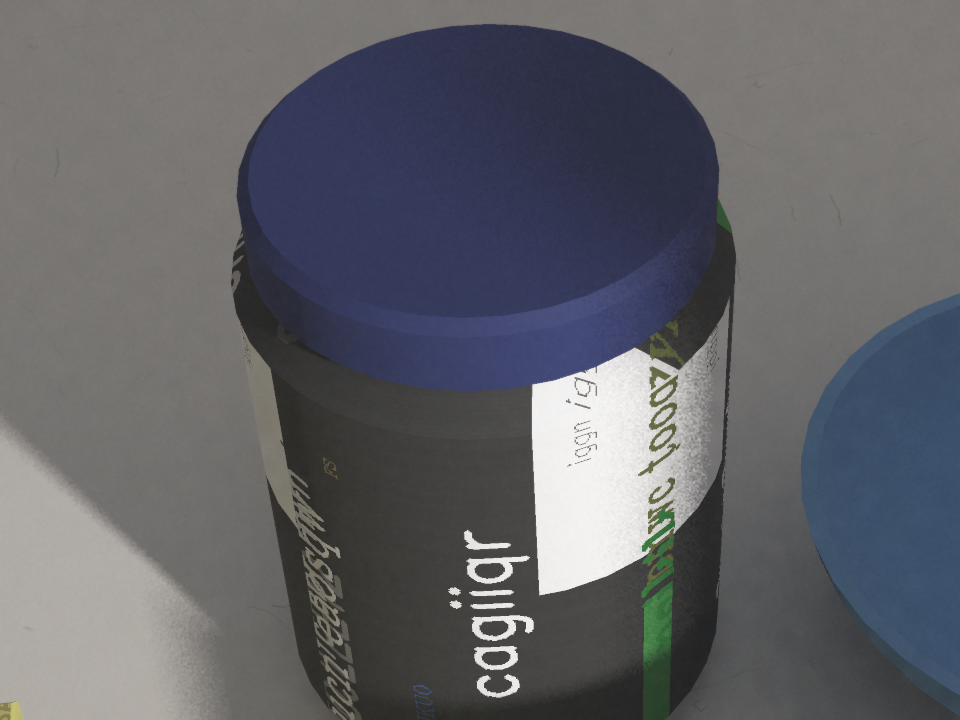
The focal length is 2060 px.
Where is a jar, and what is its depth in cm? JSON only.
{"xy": [491, 375], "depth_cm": 30.2}
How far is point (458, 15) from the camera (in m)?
0.546
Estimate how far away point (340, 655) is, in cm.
36.2
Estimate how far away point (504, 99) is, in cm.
33.2
